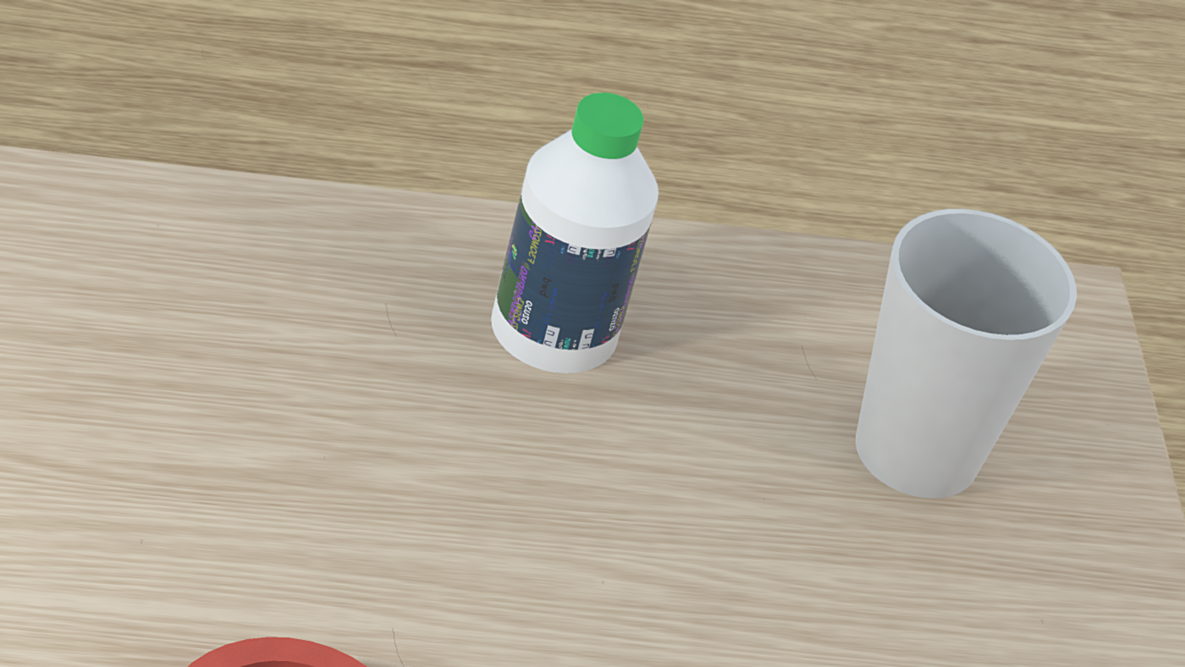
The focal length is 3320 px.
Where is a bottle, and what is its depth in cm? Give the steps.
Position in the image: (577, 240)
Opposite edges: (515, 215), (643, 248)
Apparent size = √((643 − 515)² + (248 − 215)²) = 132 px
Physical size ≈ 5.9 cm
Depth = focal length × physical size ÷ apparent size = 3320 × 5.9 ÷ 132 = 148.4 cm
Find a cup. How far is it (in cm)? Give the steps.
Position in the image: (949, 366)
Opposite edges: (869, 471), (1015, 221)
Apparent size = √((1015 − 869)² + (471 − 221)²) = 290 px
Physical size ≈ 13.2 cm
Depth = focal length × physical size ÷ apparent size = 3320 × 13.2 ÷ 290 = 151.1 cm
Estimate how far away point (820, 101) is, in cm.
323.8
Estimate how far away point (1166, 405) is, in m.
3.014
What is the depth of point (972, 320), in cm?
152.2
